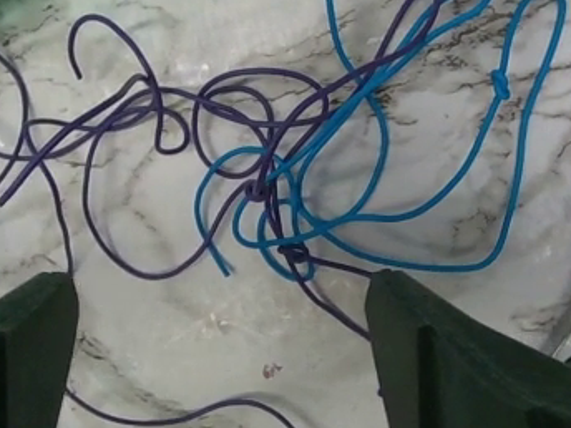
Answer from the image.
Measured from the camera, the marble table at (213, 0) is 20 cm away.
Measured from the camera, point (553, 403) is 8 cm away.
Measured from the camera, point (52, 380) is 13 cm away.
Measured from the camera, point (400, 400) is 13 cm away.
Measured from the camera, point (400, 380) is 13 cm away.
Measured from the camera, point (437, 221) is 20 cm away.
